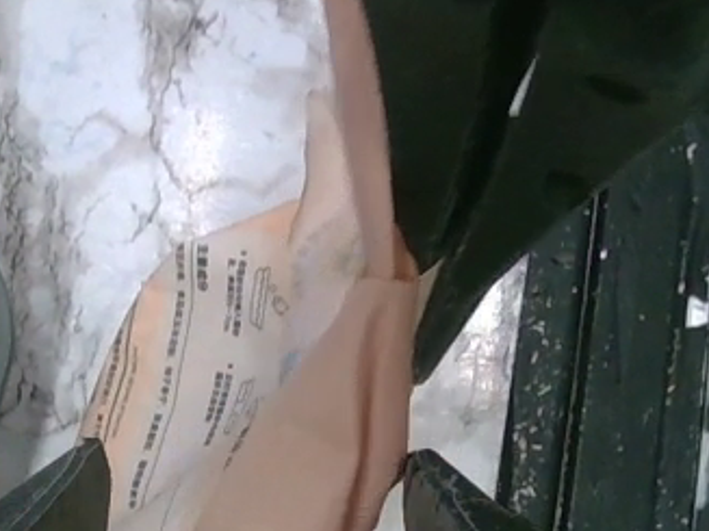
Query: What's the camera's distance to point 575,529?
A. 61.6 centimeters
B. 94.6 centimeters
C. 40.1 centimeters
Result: C. 40.1 centimeters
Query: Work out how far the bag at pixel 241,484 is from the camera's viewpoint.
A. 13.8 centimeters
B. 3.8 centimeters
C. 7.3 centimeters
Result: A. 13.8 centimeters
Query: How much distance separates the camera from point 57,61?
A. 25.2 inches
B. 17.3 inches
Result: B. 17.3 inches
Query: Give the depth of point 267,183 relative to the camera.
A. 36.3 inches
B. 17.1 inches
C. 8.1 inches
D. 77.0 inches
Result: B. 17.1 inches
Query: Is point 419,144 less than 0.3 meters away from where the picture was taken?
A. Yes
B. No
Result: A. Yes
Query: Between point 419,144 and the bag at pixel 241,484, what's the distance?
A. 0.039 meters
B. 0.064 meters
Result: B. 0.064 meters
